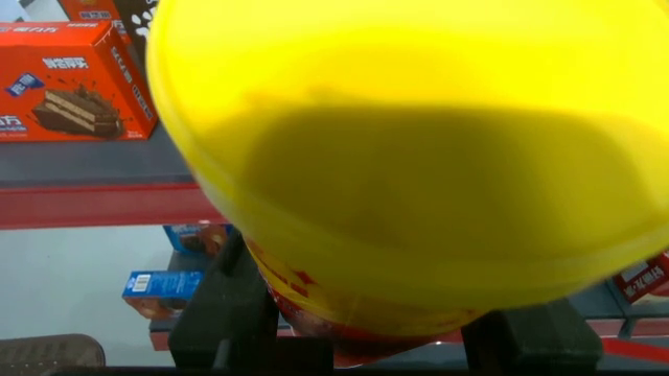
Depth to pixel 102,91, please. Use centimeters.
29.5 cm
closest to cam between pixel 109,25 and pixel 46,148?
Pixel 109,25
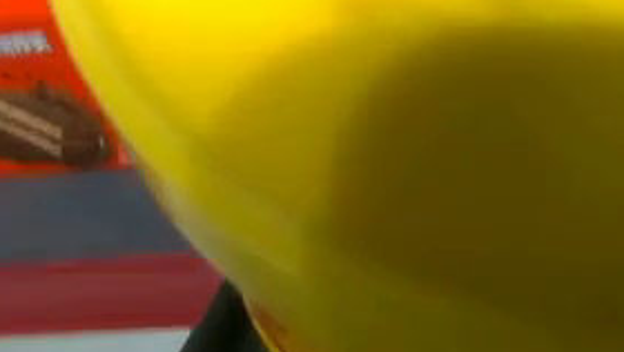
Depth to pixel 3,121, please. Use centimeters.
37.7 cm
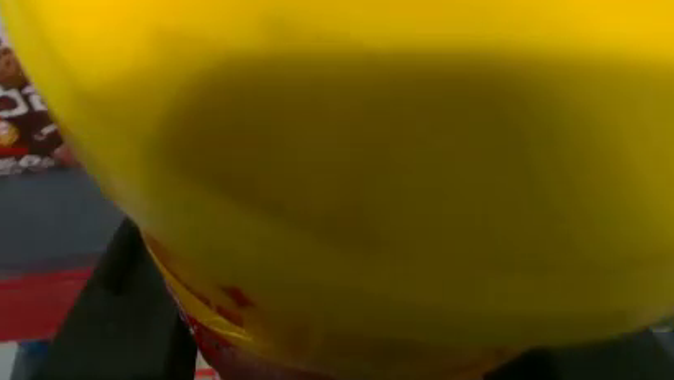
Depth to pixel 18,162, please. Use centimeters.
31.9 cm
